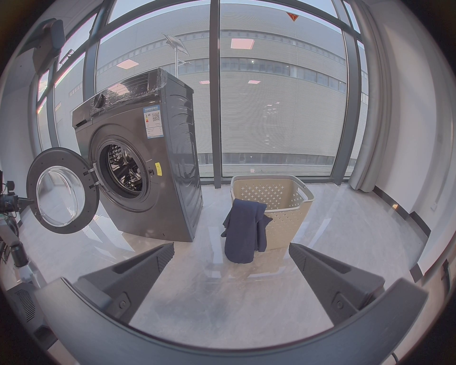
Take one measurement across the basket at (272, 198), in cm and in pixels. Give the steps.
Physical size ≈ 37.9 cm
Endpoints: (255, 174), (297, 232)
Size in pixels = √((297 − 255)² + (232 − 174)²) = 72 px
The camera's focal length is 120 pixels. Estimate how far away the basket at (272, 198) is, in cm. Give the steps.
Distance = focal length × physical size ÷ size in pixels = 120 × 37.9 ÷ 72 = 63.2 cm
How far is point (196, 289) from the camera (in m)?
0.446
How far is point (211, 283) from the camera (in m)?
0.474
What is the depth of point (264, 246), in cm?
51.5
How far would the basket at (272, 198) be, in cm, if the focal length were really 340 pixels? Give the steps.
Distance = focal length × physical size ÷ size in pixels = 340 × 37.9 ÷ 72 = 179.0 cm
